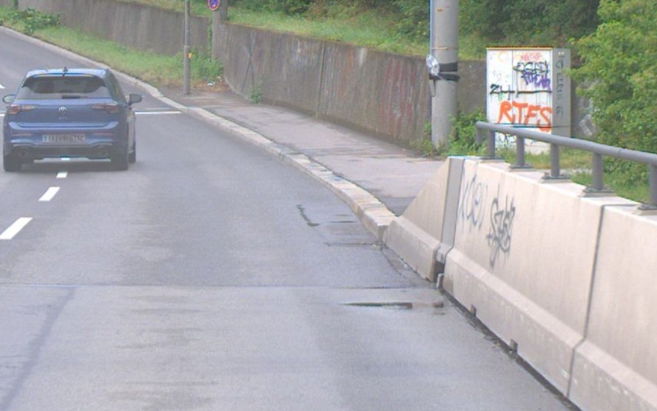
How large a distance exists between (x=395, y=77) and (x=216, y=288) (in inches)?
1082

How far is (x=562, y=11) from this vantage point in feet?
135

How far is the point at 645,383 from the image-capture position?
10.6 metres

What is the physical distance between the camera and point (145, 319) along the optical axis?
51.7 feet

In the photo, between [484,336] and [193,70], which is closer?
[484,336]

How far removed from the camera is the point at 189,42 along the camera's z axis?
237 feet

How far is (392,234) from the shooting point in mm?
23440

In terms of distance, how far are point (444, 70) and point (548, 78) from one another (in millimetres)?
3175

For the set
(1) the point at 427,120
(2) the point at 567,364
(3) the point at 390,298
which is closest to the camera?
(2) the point at 567,364

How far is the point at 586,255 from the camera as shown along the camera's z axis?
41.7 ft

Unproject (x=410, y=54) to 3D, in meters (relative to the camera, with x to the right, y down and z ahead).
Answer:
(1.37, -2.52, 43.89)

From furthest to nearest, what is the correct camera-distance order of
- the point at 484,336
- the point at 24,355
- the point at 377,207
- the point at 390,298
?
the point at 377,207
the point at 390,298
the point at 484,336
the point at 24,355

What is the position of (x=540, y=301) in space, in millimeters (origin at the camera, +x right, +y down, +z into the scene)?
(1146, 513, 14161)

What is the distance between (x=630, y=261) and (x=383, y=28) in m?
36.9

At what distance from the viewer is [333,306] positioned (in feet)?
55.0

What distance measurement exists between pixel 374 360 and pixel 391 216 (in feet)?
35.8

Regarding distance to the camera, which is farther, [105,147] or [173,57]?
[173,57]

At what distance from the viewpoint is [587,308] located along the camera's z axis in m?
12.7

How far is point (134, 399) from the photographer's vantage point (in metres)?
12.0

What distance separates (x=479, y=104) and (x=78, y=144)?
6.26 metres

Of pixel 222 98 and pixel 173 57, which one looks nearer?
pixel 222 98

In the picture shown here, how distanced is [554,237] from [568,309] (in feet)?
2.88

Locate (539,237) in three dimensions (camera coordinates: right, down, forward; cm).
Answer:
(118, 18, 1467)
